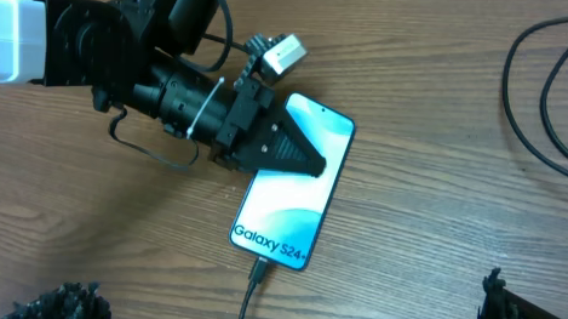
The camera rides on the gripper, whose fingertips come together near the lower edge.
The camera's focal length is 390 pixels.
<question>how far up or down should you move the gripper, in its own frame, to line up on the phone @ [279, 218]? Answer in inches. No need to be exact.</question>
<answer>Down by 5 inches</answer>
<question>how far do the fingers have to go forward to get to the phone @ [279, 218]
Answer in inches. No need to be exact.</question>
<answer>Approx. 9 inches</answer>
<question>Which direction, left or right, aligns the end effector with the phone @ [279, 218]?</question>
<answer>Left</answer>
